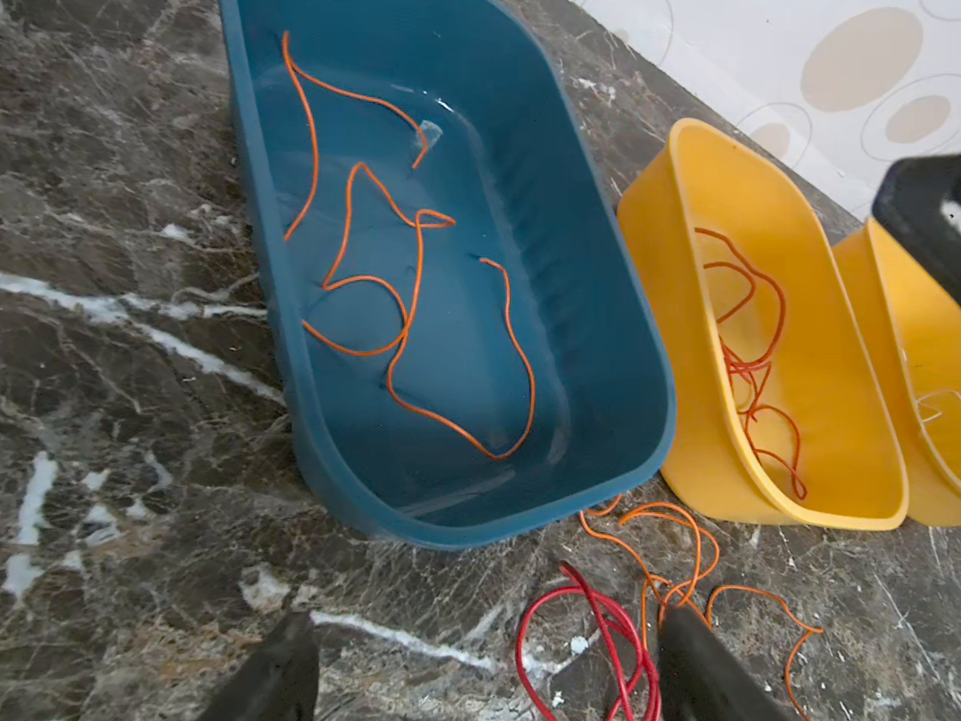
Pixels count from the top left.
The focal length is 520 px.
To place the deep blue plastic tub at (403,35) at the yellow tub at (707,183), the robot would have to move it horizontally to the right in the image.
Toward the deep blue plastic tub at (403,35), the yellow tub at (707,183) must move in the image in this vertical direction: up.
